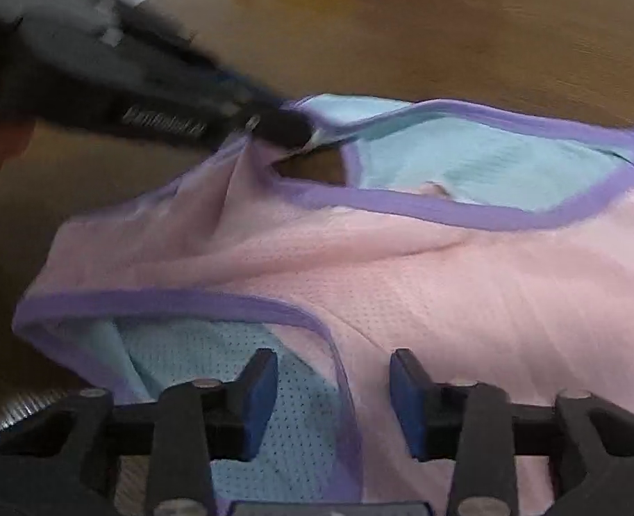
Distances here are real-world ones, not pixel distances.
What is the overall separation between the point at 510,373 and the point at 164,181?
0.754 feet

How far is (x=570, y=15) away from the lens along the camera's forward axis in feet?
1.129

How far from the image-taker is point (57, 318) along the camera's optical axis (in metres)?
0.234

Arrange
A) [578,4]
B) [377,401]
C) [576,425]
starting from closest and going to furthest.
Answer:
[576,425], [377,401], [578,4]

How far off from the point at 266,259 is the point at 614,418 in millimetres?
163

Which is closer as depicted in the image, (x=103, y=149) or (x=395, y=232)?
(x=395, y=232)

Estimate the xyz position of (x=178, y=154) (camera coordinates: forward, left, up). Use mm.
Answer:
(326, 91, 67)

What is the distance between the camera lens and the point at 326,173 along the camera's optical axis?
267mm

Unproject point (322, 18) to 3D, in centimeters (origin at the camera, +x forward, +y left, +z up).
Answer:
(41.9, -0.4, 20.8)

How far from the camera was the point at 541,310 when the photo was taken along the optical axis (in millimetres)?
191

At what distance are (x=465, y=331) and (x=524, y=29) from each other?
266mm

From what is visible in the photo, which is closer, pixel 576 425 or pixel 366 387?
pixel 576 425

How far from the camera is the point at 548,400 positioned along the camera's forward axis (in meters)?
0.167

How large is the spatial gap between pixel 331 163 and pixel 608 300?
155 millimetres

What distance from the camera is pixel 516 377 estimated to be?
6.91 inches

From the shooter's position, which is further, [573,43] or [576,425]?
[573,43]

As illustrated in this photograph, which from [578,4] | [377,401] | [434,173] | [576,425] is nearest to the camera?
[576,425]

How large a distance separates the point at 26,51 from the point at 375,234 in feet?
0.498

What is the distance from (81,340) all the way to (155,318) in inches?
1.66

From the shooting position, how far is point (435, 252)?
0.714 feet

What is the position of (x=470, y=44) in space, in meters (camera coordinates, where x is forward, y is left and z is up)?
(0.338, -0.109, 0.152)

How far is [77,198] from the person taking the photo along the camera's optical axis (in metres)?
0.326

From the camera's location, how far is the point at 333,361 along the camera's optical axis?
0.190m
